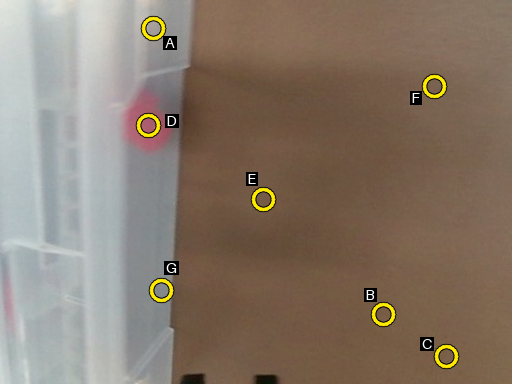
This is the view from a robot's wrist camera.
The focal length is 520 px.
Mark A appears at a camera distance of thirty centimetres.
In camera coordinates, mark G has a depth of thirty-seven centimetres.
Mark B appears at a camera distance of thirty-three centimetres.
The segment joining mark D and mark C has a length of twenty-four centimetres.
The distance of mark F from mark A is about sixteen centimetres.
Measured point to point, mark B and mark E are eleven centimetres apart.
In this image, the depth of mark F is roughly twenty-nine centimetres.
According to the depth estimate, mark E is thirty-four centimetres from the camera.
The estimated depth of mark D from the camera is thirty-one centimetres.
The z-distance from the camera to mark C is thirty-two centimetres.
